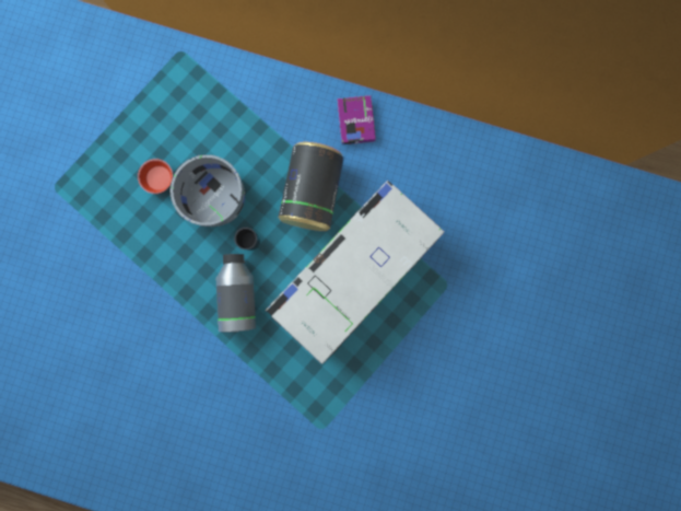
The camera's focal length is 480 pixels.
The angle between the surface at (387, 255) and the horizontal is 0°.
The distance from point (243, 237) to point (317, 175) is 153 millimeters.
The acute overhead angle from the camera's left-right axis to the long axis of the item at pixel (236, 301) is 86°.
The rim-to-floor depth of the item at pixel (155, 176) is 13 millimeters.
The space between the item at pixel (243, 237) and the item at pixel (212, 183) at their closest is 22 millimeters.
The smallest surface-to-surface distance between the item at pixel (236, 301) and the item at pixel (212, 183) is 44 millimeters.
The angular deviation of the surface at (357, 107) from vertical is 90°.
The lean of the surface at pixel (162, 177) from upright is 89°.
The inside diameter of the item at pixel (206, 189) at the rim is 93 millimeters.
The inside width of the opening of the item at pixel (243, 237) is 29 millimeters.
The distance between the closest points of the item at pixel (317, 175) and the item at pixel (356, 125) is 25 millimeters.
